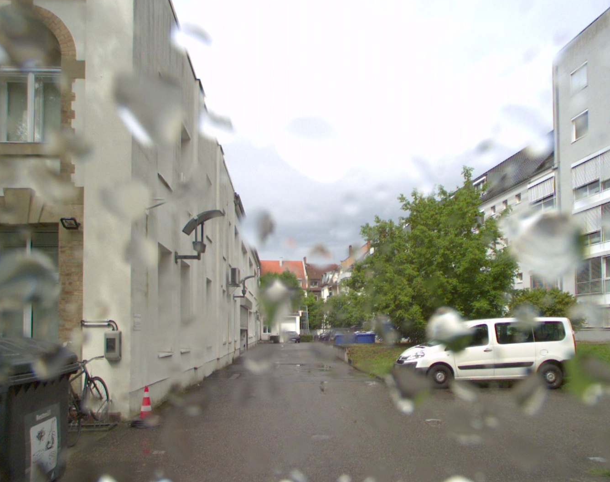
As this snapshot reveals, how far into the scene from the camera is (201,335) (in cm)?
1278

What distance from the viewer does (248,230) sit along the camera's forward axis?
31.5m

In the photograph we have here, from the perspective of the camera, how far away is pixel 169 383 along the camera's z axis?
929 cm

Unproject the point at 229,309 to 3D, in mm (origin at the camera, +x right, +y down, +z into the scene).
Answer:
(-3630, 3209, 20483)

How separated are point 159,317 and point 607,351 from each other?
18.8 metres

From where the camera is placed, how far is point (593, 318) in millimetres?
27398

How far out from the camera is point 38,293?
790 centimetres

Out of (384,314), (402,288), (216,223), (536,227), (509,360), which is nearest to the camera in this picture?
(509,360)

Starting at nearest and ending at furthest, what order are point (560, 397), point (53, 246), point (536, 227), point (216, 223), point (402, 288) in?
point (53, 246), point (560, 397), point (216, 223), point (402, 288), point (536, 227)

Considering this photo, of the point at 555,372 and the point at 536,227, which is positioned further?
the point at 536,227

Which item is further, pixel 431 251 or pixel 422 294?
pixel 422 294

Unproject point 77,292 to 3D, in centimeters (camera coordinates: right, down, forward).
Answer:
(-382, 86, 725)

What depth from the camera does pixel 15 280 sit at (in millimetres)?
7959

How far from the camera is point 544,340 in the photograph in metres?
11.9

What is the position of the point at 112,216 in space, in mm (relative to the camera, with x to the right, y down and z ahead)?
(-3201, -365, 7395)

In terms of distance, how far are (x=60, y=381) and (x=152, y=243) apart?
5315 mm

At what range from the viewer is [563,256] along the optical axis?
30.5 metres

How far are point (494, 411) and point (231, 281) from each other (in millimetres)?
13869

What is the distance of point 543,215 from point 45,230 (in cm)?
3332

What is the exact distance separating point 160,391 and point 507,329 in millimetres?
10417

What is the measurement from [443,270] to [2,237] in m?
17.5

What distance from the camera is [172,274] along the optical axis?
10022 mm

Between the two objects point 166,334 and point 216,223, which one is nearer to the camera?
point 166,334
